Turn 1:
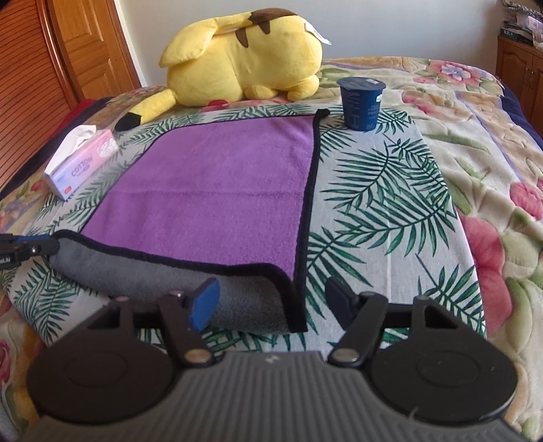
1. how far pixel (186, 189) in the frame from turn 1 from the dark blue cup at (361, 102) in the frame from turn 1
24.5 cm.
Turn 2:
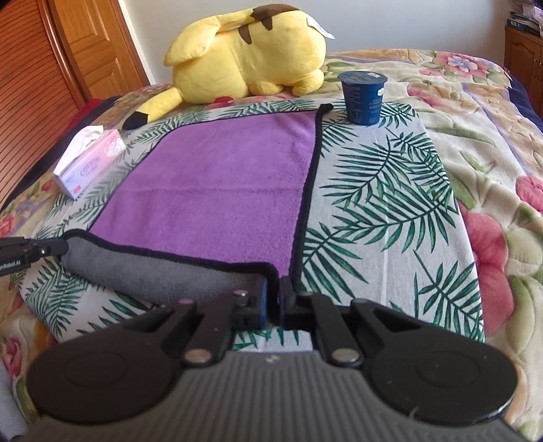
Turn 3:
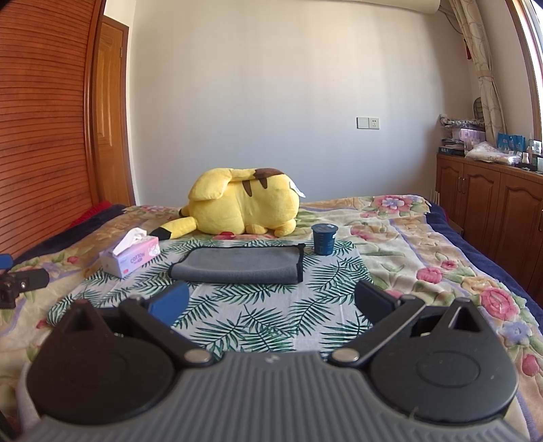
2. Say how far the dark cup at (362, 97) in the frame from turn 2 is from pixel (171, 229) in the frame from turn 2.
27.9 cm.
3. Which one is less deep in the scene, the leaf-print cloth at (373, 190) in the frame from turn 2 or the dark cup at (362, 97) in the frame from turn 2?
The leaf-print cloth.
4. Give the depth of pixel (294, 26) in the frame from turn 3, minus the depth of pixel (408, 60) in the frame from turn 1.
85.3 cm.
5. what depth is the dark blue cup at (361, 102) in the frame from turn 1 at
28.6 cm.
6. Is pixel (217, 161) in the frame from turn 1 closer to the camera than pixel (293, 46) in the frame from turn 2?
Yes.
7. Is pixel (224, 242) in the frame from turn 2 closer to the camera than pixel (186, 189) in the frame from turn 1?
Yes.
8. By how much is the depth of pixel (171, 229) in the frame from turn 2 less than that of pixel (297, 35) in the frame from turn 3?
120.5 cm.
